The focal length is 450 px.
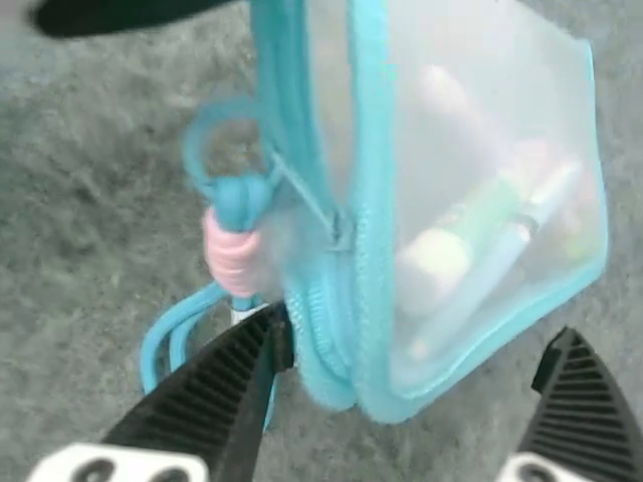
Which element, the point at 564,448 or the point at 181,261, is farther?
the point at 181,261

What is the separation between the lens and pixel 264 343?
4.38 inches

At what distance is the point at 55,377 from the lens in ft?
0.540

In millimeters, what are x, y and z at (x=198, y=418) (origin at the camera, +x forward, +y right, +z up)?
(86, -25, -33)

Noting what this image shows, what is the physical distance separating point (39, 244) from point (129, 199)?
0.115 feet

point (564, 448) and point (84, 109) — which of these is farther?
point (84, 109)

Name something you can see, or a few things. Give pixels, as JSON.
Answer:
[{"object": "zip slider", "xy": [342, 233]}, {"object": "pink bead", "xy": [234, 256]}]

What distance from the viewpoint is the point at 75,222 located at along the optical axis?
6.77 inches

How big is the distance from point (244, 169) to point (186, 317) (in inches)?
2.61

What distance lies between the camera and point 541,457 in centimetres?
7.9

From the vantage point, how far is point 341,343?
12.9 centimetres

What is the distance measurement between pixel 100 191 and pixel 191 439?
126mm

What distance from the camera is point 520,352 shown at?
0.752 feet

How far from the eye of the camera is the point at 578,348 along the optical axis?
10.9 cm

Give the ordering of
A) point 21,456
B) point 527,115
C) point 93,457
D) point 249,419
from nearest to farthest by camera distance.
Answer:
point 93,457 < point 249,419 < point 21,456 < point 527,115

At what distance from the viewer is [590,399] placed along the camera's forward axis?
3.64 inches

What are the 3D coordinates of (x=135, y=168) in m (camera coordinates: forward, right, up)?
(0.181, -0.078, 0.029)

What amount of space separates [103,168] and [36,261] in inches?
1.66
